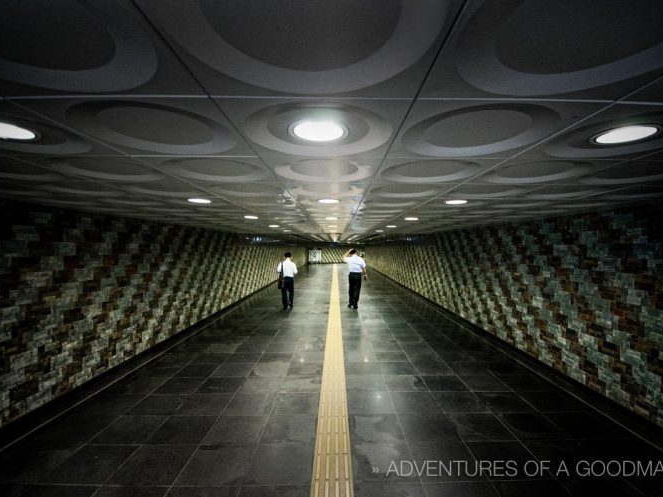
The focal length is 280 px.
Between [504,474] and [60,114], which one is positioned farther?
[504,474]

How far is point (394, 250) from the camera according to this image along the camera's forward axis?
1488cm

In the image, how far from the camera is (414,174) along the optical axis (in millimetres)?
2293

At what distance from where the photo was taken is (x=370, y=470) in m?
2.40

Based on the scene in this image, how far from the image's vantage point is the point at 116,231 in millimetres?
4592

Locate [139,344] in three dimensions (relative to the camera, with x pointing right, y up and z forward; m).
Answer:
(-3.37, -1.68, 4.91)

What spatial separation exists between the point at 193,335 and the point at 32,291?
129 inches

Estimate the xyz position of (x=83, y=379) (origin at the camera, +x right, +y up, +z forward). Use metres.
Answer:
(-3.37, -1.78, 3.80)

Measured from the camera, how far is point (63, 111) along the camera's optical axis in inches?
48.8

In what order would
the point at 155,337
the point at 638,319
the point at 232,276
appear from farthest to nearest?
the point at 232,276 → the point at 155,337 → the point at 638,319

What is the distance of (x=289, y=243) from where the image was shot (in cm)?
1645

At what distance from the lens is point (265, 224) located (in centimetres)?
659

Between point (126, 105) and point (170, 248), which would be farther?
point (170, 248)

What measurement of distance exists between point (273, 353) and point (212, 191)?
3286 mm

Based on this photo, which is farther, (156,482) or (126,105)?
(156,482)

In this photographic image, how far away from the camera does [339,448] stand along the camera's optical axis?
263cm

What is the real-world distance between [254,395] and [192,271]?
428 centimetres

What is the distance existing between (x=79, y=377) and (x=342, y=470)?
373cm

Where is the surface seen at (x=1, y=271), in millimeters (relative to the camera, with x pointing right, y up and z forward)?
(-3513, -244, 2989)

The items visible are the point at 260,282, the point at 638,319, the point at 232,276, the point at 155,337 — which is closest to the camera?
the point at 638,319

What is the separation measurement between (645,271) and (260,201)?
457cm

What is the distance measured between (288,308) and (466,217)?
19.0 ft

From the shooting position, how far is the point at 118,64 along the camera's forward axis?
0.95 metres
